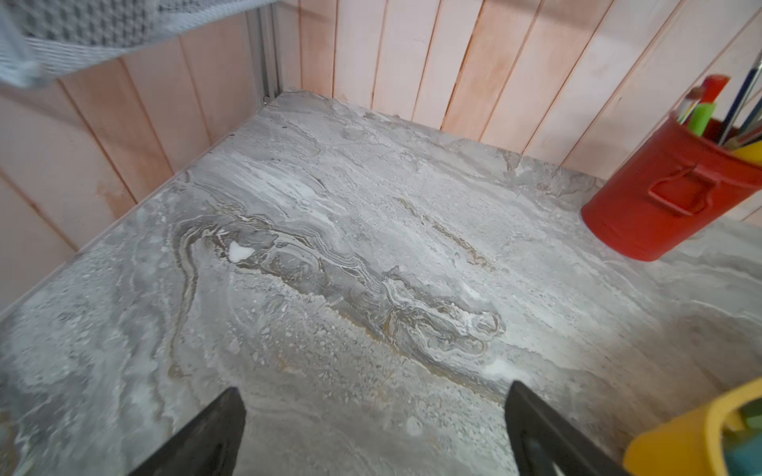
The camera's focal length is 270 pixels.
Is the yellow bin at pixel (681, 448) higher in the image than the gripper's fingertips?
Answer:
no
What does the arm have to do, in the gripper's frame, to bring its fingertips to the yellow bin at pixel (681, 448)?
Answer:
14.9 centimeters right, 5.3 centimeters down, 1.1 centimeters forward
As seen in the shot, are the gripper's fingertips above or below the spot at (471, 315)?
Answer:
below
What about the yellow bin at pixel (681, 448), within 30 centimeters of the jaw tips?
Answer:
yes
